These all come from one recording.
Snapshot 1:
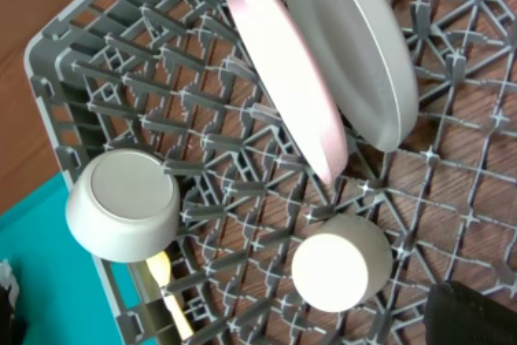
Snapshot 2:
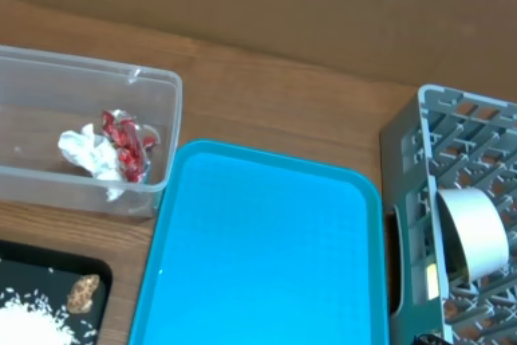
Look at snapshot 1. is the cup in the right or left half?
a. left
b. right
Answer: a.
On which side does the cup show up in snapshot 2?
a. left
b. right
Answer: b.
